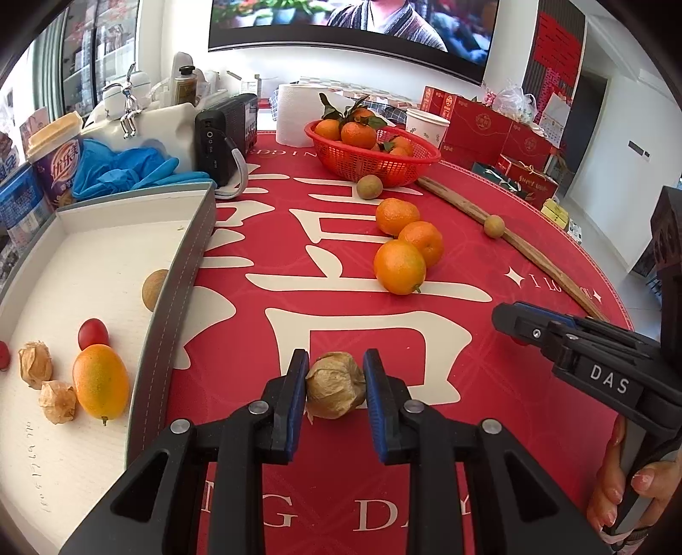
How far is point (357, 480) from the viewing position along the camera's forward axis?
9.9 centimetres

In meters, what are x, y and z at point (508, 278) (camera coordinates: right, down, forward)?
(0.166, -0.012, 0.210)

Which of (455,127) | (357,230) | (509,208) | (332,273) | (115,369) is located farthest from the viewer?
(455,127)

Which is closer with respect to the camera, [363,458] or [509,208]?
[363,458]

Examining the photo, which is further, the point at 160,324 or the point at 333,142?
the point at 333,142

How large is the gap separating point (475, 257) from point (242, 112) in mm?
305

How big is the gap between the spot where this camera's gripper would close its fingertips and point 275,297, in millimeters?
59

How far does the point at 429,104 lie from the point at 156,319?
5.255 feet

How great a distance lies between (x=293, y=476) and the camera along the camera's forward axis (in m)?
0.097

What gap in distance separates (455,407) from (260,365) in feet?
0.366

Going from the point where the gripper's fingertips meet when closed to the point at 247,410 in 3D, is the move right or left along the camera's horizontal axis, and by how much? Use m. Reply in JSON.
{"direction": "left", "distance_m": 0.028}

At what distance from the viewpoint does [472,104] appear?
3.177ft

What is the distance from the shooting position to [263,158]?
31.4 cm

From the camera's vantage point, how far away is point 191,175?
215mm

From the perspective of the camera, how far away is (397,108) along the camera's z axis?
1227 mm

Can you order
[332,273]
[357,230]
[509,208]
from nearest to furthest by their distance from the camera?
[332,273]
[357,230]
[509,208]

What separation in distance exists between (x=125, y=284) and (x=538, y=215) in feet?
1.881

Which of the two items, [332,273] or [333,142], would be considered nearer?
[332,273]

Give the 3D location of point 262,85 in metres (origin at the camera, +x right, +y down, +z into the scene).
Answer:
(-0.475, -1.367, 1.292)

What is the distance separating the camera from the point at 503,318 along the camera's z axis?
0.463 ft

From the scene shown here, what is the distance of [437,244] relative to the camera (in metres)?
0.178

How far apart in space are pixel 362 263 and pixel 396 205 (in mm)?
56

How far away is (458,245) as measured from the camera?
0.759 feet

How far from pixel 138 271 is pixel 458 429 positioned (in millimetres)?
214

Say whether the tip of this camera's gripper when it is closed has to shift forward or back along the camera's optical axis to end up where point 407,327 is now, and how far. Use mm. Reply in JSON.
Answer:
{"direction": "forward", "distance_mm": 30}

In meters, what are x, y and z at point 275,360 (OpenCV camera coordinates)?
(-0.032, 0.037, 0.136)

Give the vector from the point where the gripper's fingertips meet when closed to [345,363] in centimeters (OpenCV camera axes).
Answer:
(0.5, -0.5, -2.4)
